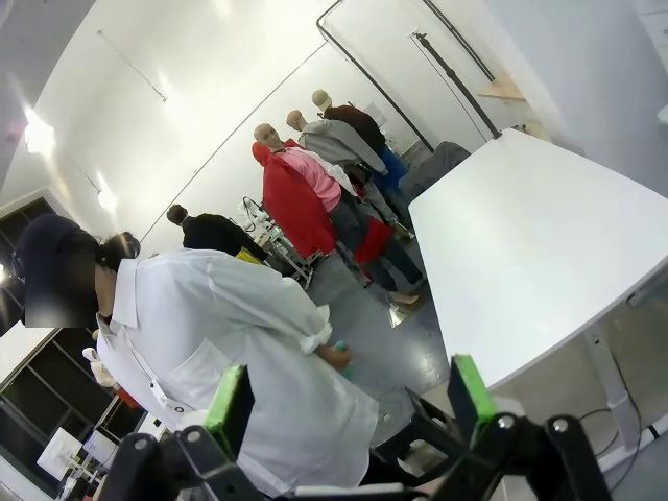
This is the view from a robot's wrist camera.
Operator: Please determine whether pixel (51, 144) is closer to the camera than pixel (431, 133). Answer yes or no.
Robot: no
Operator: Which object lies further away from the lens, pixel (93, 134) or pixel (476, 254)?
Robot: pixel (93, 134)
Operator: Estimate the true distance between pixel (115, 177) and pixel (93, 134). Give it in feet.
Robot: 2.3 ft
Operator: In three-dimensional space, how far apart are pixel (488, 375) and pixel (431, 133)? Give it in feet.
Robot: 10.6 ft
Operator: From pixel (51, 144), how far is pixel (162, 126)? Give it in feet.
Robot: 7.2 ft
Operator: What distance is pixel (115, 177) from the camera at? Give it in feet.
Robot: 14.9 ft
